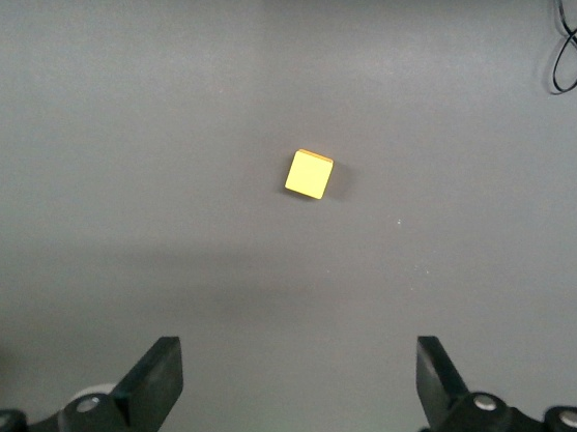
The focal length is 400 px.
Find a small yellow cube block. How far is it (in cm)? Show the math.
Position in the image: (309, 175)
Edge pixels: (302, 194), (316, 154)
Apparent size = √((316 - 302)² + (194 - 154)²) = 42 px
Actual size ≈ 5.4 cm
Distance from the camera = focal length · actual size / apparent size = 400 · 5.4 / 42 = 51.4 cm
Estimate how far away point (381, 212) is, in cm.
58.0
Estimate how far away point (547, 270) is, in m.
0.590
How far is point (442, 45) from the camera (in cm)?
53.3
